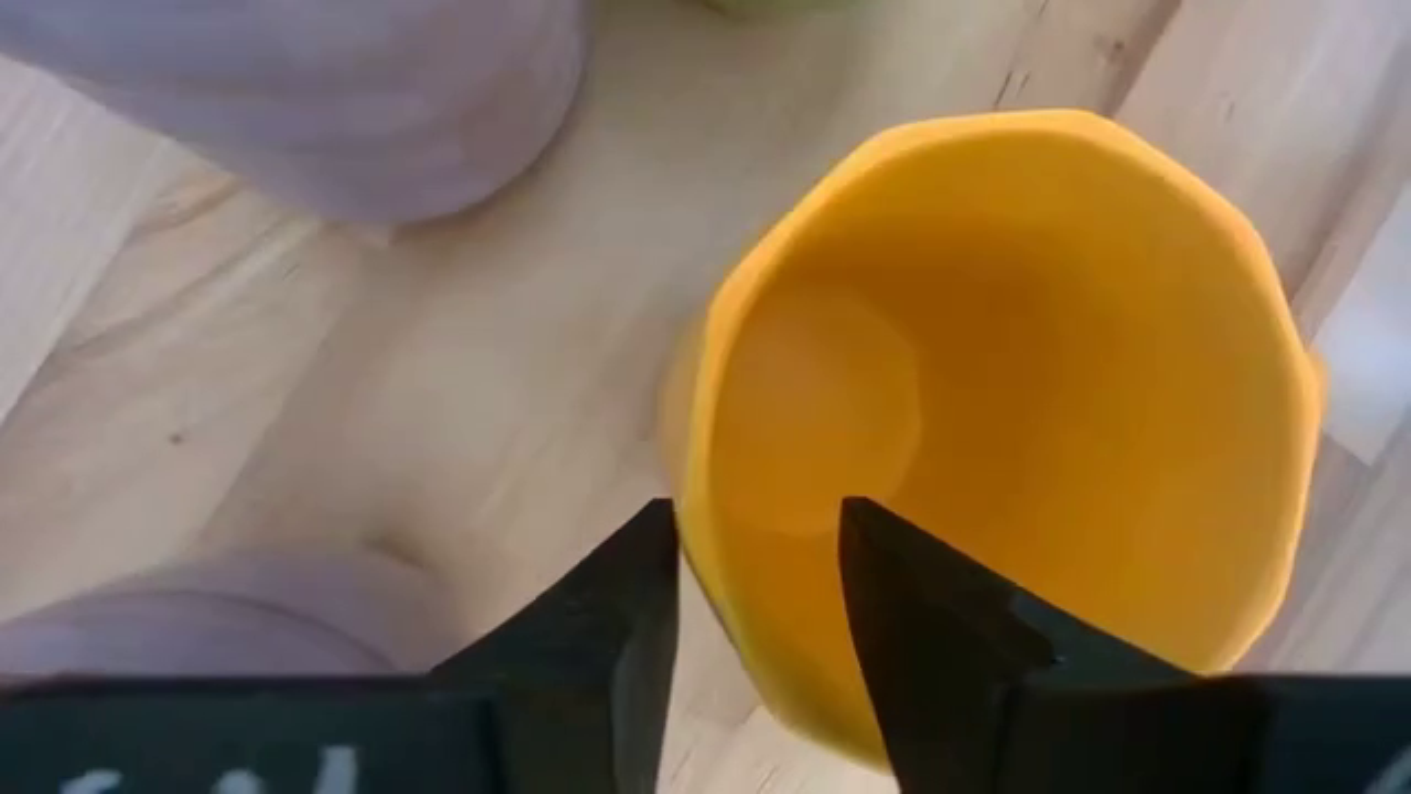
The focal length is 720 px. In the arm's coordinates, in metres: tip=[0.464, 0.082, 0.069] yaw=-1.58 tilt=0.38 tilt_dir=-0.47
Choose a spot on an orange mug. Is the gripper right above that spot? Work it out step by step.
Orange mug: pixel (995, 398)
Spot straight below the gripper: (692, 469)
Error right in the picture: about 0.058 m
Error up in the picture: about 0.019 m
Picture right, in the arm's axes = (cos(yaw), sin(yaw)) = (cos(-1.58), sin(-1.58)) = (-0.009, -1.000)
Picture up, in the arm's axes = (-sin(yaw), cos(yaw)) = (1.000, -0.009)
Move = error right * picture right + error up * picture up = 0.058 * (-0.009, -1.000) + 0.019 * (1.000, -0.009) = (0.018, -0.058) m
Goal = tip + move = (0.464, 0.082) + (0.018, -0.058) = (0.482, 0.024) m
Distance to move = sqrt(0.018^2 + (-0.058)^2) = 0.061 m
Lined up (within 0.02 m)? 0.061 >= 0.02, so no
